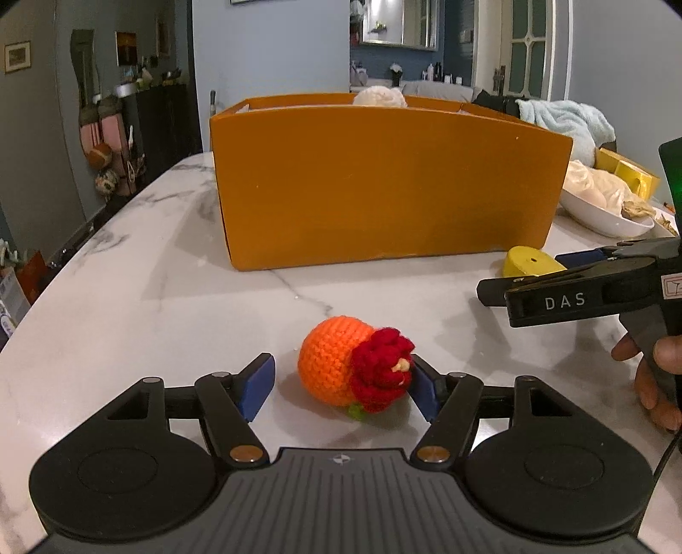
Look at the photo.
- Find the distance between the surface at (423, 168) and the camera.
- 0.203 m
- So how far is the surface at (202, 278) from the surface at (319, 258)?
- 0.085 m
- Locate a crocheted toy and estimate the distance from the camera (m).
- (347, 368), 0.118 m
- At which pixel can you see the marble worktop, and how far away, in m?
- (128, 307), 0.183 m
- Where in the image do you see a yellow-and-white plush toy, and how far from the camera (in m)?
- This photo doesn't show any yellow-and-white plush toy.
